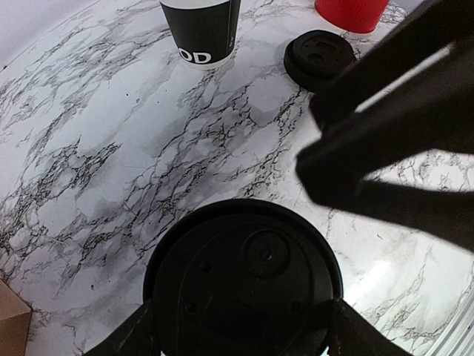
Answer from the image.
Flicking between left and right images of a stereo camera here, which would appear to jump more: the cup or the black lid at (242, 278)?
The black lid.
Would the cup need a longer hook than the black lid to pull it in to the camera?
Yes.
